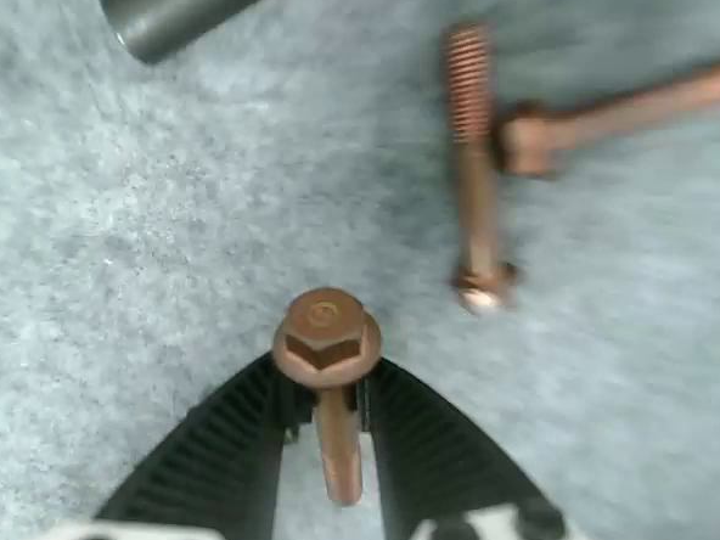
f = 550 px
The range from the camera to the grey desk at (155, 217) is 158 mm.
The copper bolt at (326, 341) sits 111 mm from the camera.
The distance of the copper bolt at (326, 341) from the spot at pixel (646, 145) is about 105 mm.
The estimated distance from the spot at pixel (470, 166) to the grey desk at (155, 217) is 89 mm.
